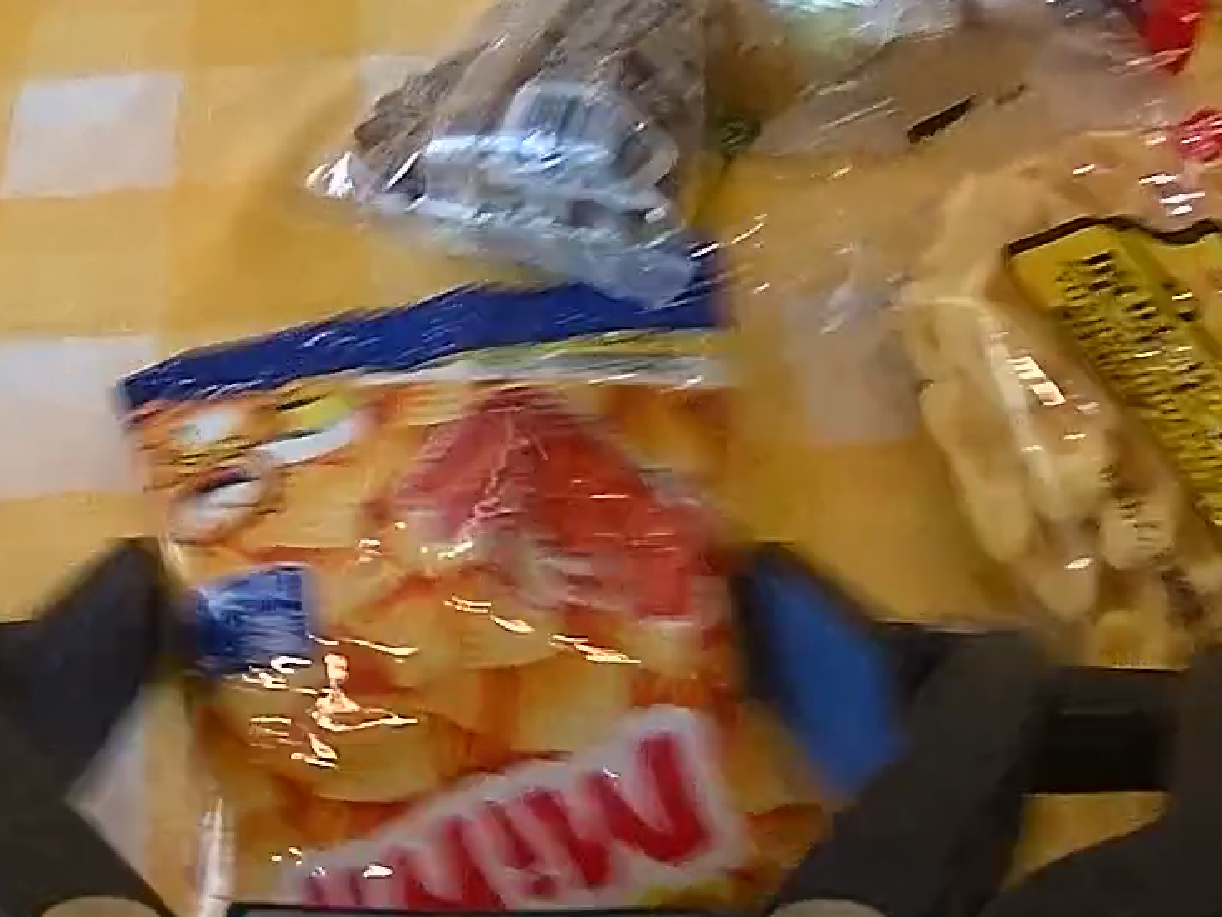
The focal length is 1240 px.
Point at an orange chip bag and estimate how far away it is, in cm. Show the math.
Position in the image: (439, 525)
Opposite edges: (192, 660), (723, 571)
Apparent span = √((723 - 192)² + (660 - 571)²) = 538 px
Actual span ≈ 6.1 cm
Depth = focal length × actual span / apparent span = 1240 × 6.1 / 538 = 14.1 cm
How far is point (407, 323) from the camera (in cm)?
16.0
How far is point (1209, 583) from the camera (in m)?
0.126
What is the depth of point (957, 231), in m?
0.163
